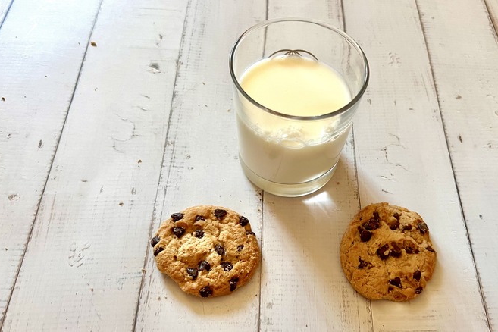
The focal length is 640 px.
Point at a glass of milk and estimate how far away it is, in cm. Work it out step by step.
Pixel: (295, 101)
Edge pixels: (284, 195), (304, 20)
Apparent span = sqrt((304 - 284)^2 + (195 - 20)^2) = 176 px
Physical span ≈ 10.9 cm
Distance from the camera = focal length * physical span / apparent span = 640 * 10.9 / 176 = 39.6 cm
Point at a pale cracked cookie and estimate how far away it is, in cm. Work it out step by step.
Pixel: (207, 250)
Edge pixels: (151, 241), (260, 258)
Apparent span = sqrt((260 - 151)^2 + (258 - 241)^2) = 110 px
Physical span ≈ 6.8 cm
Distance from the camera = focal length * physical span / apparent span = 640 * 6.8 / 110 = 39.6 cm
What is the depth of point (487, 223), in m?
0.43
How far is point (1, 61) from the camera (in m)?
0.47
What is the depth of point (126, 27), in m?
0.50
